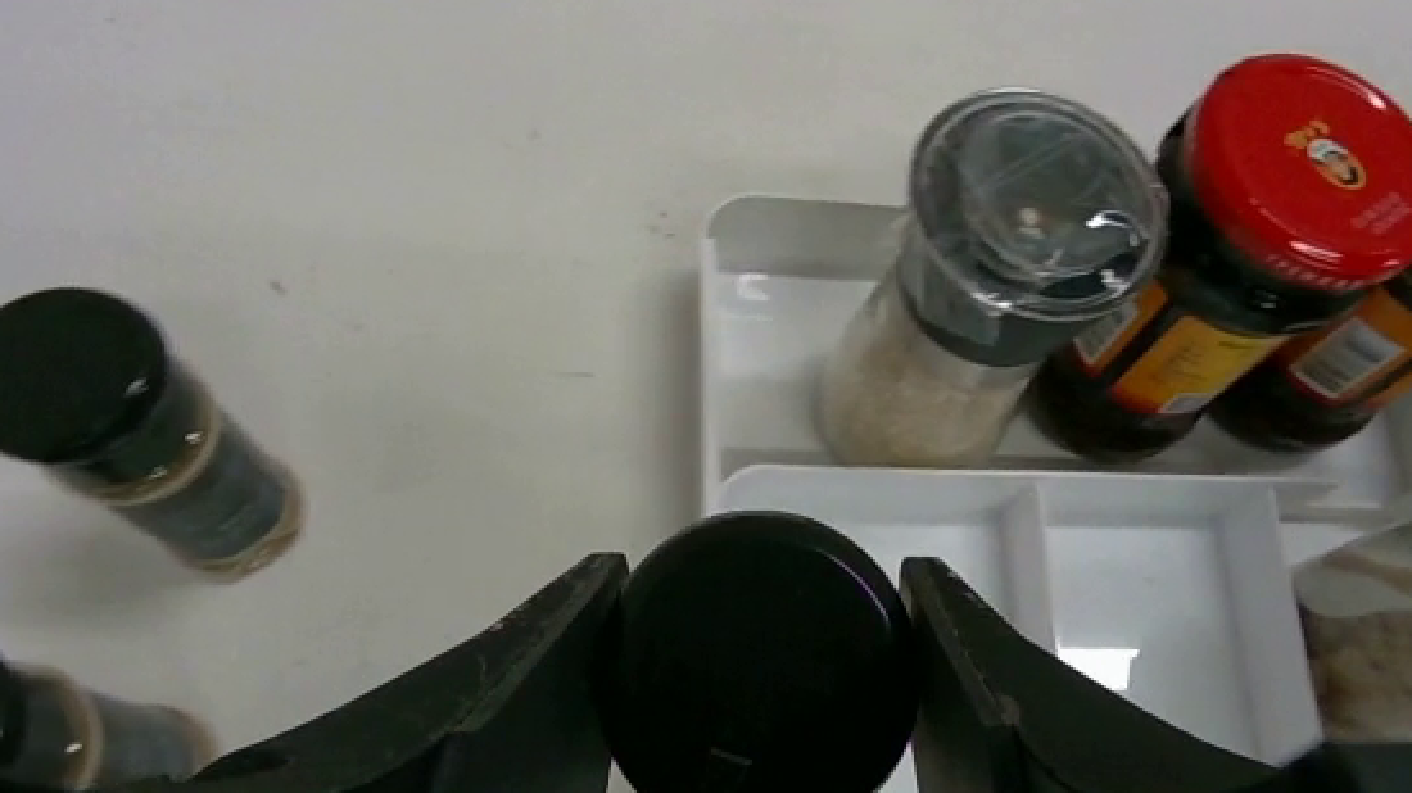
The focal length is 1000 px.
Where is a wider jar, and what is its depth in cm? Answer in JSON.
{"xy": [1302, 178], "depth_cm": 24.1}
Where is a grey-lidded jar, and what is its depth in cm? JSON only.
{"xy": [1033, 224], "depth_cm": 22.5}
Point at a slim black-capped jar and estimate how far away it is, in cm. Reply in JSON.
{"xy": [98, 404], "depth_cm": 21.0}
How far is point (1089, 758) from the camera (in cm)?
7.4
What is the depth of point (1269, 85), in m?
0.250
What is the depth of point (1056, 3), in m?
0.440
